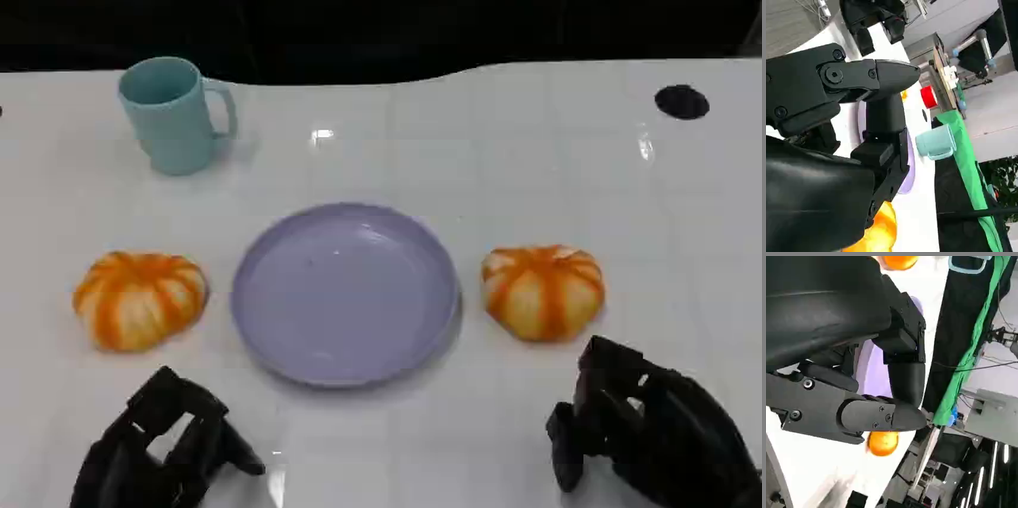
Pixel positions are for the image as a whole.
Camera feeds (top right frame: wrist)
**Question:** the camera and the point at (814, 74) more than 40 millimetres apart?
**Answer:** Yep.

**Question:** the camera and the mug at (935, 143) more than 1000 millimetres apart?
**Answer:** Nope.

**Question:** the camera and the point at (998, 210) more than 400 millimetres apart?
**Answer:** Yep.

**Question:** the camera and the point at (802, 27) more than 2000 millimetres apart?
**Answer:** Nope.

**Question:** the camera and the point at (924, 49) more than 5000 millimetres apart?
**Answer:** Nope.

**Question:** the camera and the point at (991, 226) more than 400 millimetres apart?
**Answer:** Yep.

